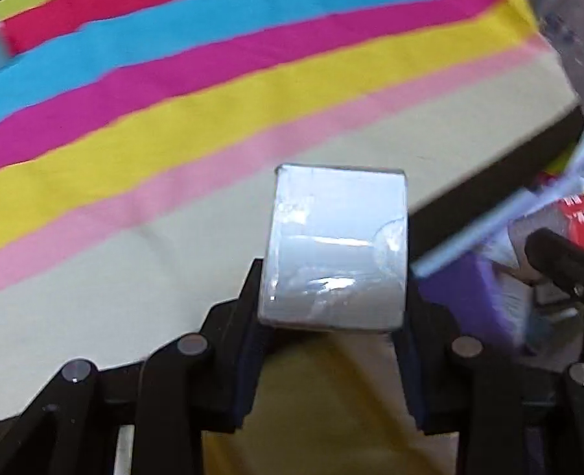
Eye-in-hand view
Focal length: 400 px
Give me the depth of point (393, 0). The distance from the camera to point (393, 0) comes out to 303 mm.
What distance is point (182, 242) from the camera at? The range from the camera to point (182, 242) is 186 mm.
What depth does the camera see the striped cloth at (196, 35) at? Looking through the camera, the striped cloth at (196, 35) is about 247 mm away.
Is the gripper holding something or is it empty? It is holding something between its two black fingers.
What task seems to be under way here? The gripper seems to be picking up or moving a small, shiny, pale object.
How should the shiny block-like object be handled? Grip its sides gently and evenly.
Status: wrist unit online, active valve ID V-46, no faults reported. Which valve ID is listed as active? V-46
